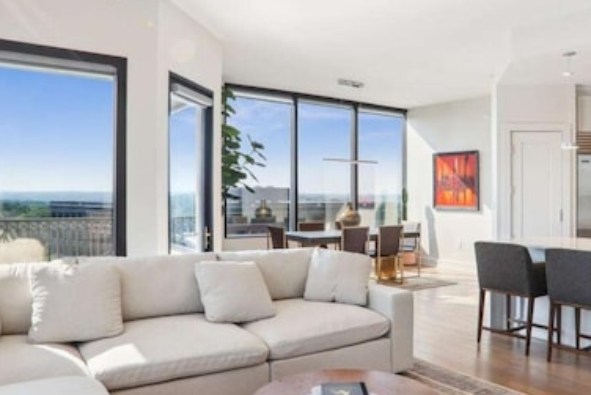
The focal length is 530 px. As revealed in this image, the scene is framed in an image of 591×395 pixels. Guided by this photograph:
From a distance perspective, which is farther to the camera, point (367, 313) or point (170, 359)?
point (367, 313)

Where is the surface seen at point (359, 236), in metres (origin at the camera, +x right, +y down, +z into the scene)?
(0.86, 0.52, 6.97)

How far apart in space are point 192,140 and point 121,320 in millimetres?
2835

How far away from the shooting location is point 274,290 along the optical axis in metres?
4.01

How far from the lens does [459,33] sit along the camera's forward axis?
17.3ft

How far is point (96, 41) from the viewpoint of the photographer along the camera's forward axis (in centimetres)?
445

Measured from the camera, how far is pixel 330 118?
901 centimetres

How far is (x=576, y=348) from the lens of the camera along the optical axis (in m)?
3.89

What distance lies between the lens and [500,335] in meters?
4.65

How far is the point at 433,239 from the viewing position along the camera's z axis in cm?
931

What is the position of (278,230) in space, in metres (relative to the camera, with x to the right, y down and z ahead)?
(-0.20, 0.44, 7.18)

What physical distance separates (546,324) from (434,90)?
15.3ft

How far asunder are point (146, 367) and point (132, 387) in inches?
4.7

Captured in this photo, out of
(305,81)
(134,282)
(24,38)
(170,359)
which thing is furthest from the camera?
(305,81)

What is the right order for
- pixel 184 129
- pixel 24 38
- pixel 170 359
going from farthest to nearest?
pixel 184 129 > pixel 24 38 > pixel 170 359

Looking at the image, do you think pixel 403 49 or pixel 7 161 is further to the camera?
pixel 403 49

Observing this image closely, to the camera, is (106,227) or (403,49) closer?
(106,227)

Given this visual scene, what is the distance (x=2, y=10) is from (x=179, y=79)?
56.9 inches

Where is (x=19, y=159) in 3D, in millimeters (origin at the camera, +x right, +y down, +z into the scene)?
(-2116, -296, 4407)

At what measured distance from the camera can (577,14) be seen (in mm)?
4437

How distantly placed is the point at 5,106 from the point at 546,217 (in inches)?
223

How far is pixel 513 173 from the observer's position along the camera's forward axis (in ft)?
20.1

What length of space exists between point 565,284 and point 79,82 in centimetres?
418
